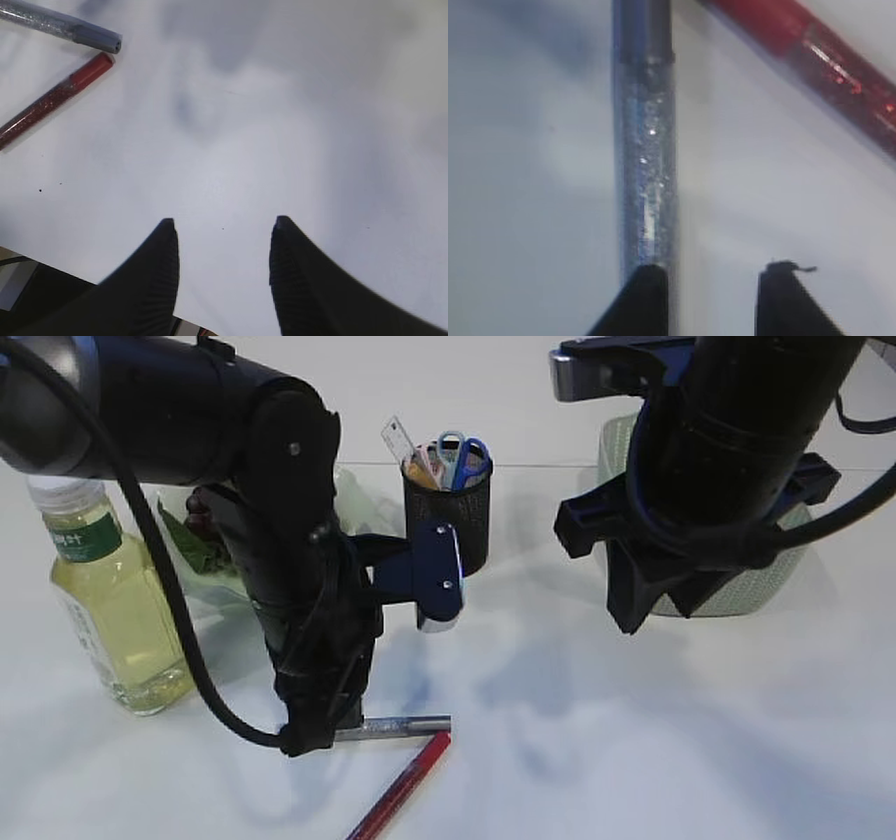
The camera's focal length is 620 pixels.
(1) Looking from the camera, how much further away is the white tabletop at [448, 179] than the grey cap at [646, 0]?
Solution: How much farther the white tabletop at [448, 179] is than the grey cap at [646, 0] from the camera: 29 mm.
(2) Looking from the camera, how much further away is the point at [777, 256] than the point at [881, 79]?
Solution: How much farther the point at [777, 256] is than the point at [881, 79] from the camera: 25 mm.
(3) Looking from the camera, how much further away is the point at [750, 303] than the point at [863, 115]?
Solution: How much farther the point at [750, 303] is than the point at [863, 115] from the camera: 27 mm.
(4) Roughly how far is the white tabletop at [448, 179] from the point at [858, 279] in the actual scene?
Solution: The distance separating the white tabletop at [448, 179] and the point at [858, 279] is roughly 118 mm.
(5) Give me the depth of the point at [858, 279].
Solution: Relative to the camera, the point at [858, 279] sits at a depth of 174 mm.
(6) Kindly provide the distance between the point at [881, 79] and the grey cap at [646, 0].
Solution: The distance from the point at [881, 79] to the grey cap at [646, 0] is 60 mm.
